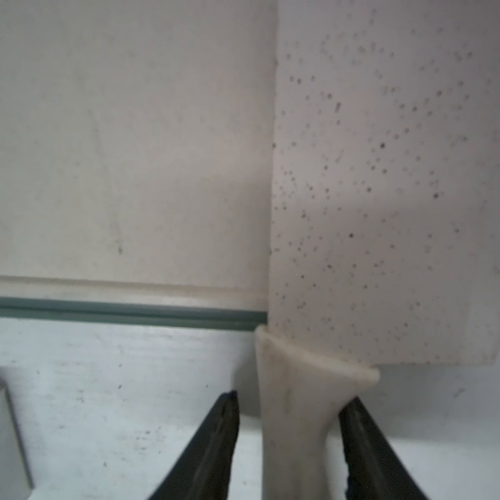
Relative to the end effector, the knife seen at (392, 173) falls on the right.
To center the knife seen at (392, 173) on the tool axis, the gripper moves 0.028 m to the right and 0.072 m up.
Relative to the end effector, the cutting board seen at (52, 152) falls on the left.
